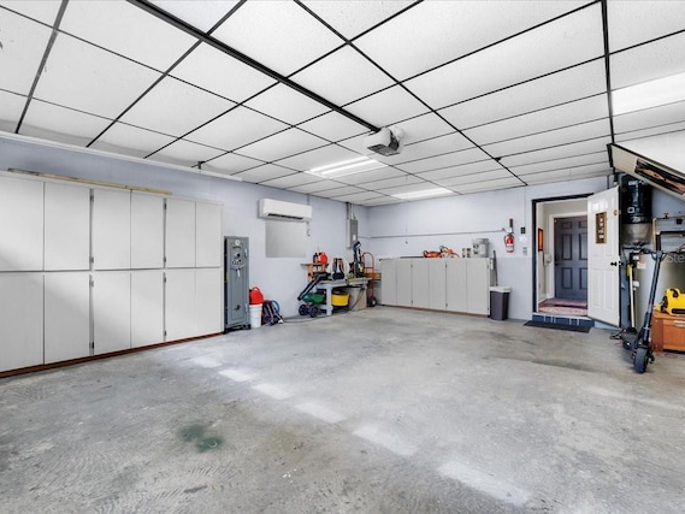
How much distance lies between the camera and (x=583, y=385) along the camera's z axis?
326 centimetres

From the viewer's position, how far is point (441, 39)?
2.25 meters

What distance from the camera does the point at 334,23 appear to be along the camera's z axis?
210cm

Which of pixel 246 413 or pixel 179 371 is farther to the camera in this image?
pixel 179 371

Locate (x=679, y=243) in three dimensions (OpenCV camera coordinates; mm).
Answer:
(4940, -195, 4819)

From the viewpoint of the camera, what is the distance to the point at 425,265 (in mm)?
7987

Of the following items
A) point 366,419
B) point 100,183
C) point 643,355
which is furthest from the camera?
point 100,183

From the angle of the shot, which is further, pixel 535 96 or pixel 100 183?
pixel 100 183

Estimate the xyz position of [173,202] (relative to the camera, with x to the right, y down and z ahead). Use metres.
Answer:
(-2.53, -0.82, 4.94)

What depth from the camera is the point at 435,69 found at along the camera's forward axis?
2.62m

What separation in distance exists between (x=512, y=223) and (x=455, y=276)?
1.63 meters

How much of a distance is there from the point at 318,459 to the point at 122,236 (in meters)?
4.01

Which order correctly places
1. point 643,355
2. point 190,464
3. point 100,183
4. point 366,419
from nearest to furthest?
point 190,464 < point 366,419 < point 643,355 < point 100,183

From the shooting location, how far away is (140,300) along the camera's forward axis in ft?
15.0

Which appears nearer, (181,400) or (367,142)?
(181,400)

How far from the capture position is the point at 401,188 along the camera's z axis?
7.07 m

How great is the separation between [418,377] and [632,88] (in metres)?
3.33

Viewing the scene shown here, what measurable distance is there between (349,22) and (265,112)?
5.07ft

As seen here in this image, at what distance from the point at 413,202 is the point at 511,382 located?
5.95 meters

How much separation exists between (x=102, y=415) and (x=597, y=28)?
4.61 metres

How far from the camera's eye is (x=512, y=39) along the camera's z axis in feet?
7.41

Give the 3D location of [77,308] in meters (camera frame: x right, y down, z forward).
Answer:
(-3.28, 0.64, 4.06)

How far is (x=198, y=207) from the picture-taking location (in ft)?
17.1
